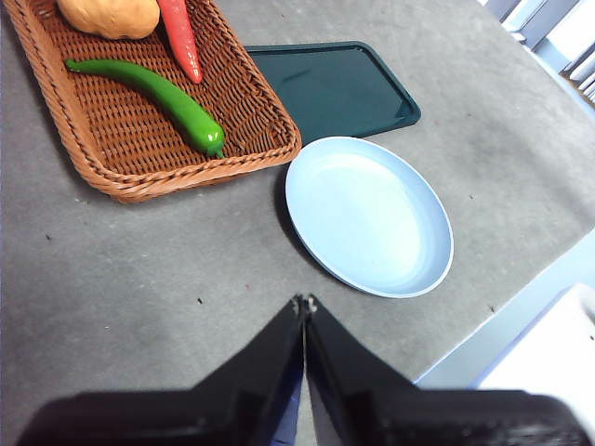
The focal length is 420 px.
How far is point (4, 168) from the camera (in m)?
0.335
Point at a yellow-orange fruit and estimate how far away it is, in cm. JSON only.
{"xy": [110, 14], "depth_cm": 40.1}
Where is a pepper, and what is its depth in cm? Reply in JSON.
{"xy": [159, 90], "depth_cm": 39.2}
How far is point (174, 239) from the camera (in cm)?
36.2
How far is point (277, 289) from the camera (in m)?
0.378
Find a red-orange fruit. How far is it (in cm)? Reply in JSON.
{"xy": [181, 38], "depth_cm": 43.8}
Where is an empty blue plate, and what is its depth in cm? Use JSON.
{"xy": [367, 214], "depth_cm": 47.0}
